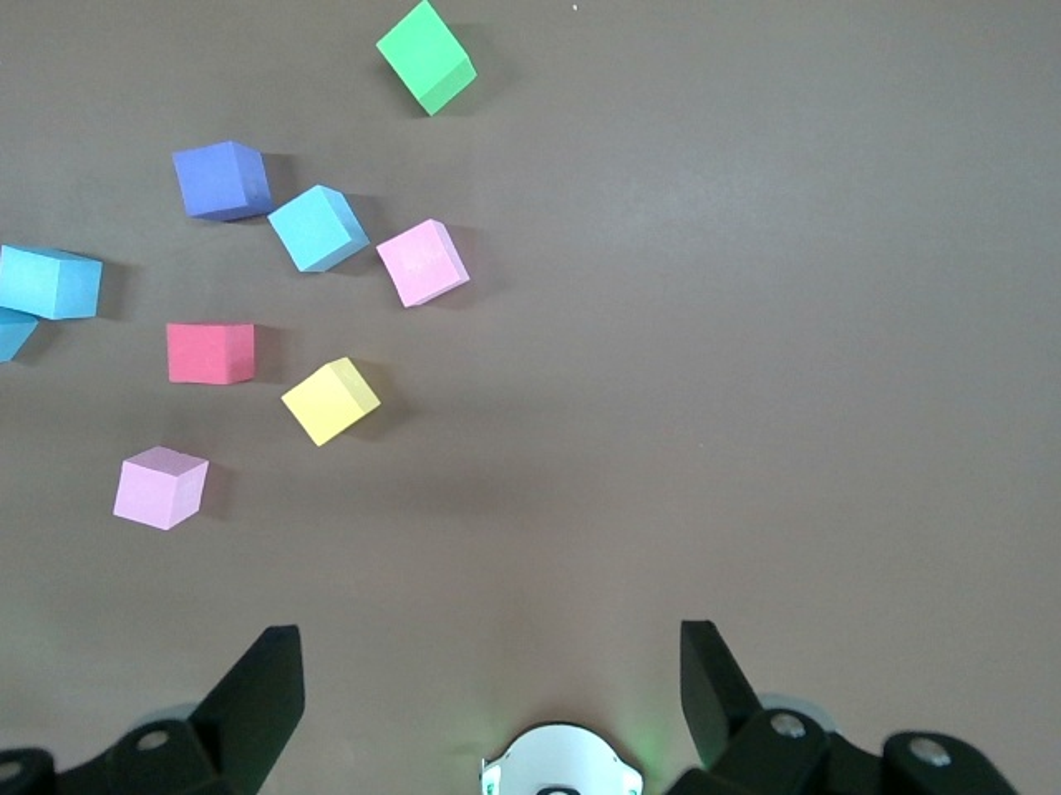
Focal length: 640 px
Which side of the pink block at (425,265) needs a block so the pink cube at (159,487) can't slide sideways into it, right or left, from the camera's view?
a: left
b: right
a
Keeping the pink block at (425,265) visible while masking the pink cube at (159,487), from which side of the image should a card slide in: right or left?
a: left
b: right
a
If the photo is revealed on screen with a downward wipe, which of the pink cube at (159,487) or the pink block at (425,265) shows up first?
a: the pink block
b: the pink cube
a
